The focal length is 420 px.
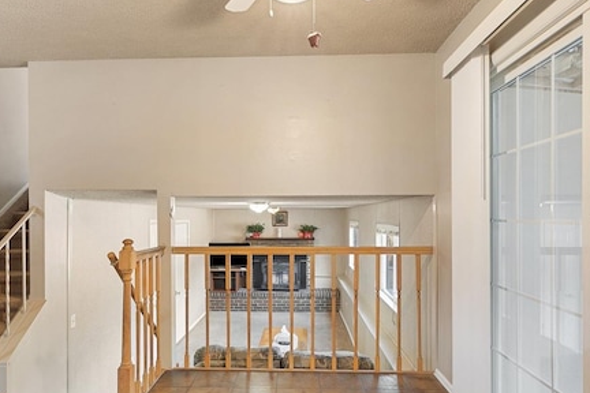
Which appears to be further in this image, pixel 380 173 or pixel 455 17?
pixel 380 173

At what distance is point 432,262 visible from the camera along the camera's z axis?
3.17 m

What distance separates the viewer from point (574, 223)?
1761mm

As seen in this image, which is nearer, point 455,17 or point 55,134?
point 455,17

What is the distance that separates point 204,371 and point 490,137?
2524 mm

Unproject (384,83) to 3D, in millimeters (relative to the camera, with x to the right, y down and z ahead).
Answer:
(681, -858, 3260)

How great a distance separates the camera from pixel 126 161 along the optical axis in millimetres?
3273

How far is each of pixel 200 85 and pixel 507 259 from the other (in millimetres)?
2451

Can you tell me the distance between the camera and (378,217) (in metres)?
5.28

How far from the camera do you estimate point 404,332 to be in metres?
3.88

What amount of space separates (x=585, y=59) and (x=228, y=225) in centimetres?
801

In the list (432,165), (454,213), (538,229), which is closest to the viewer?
(538,229)

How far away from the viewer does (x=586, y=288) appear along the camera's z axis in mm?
1624

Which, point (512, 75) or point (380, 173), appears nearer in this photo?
point (512, 75)

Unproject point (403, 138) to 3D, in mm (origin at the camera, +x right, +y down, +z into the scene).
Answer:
(829, -441, 3256)

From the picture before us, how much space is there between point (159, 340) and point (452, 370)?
6.79 feet

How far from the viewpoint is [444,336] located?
9.71 feet

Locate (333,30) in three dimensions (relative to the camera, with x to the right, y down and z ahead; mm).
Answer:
(255, -1098, 2827)

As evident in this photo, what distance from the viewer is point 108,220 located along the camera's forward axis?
14.7 ft

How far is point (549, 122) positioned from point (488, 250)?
2.23 ft

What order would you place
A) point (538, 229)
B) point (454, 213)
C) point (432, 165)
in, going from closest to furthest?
point (538, 229), point (454, 213), point (432, 165)

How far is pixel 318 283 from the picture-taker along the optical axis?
910 cm

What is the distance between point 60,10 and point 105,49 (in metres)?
0.60
